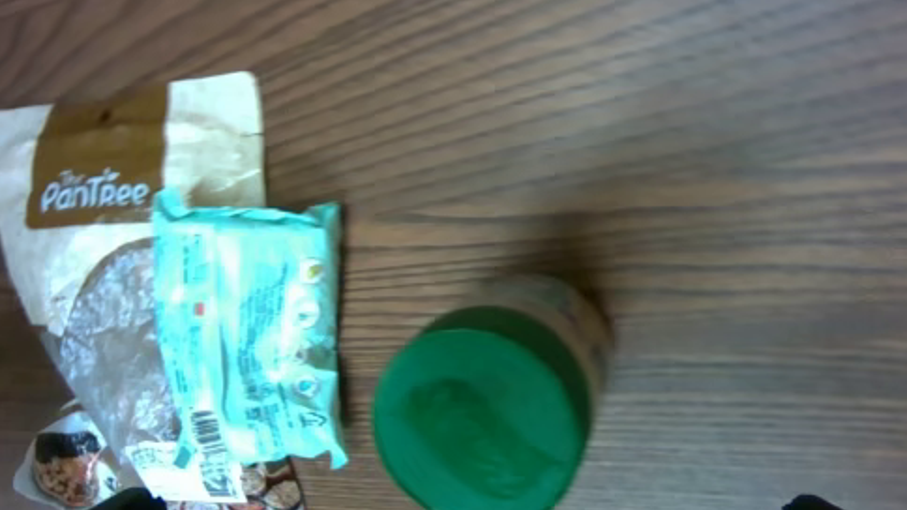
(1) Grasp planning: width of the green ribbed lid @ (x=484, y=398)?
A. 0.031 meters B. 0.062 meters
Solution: B.
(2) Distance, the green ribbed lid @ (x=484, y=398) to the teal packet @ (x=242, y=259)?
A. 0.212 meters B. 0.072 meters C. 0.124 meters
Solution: C.
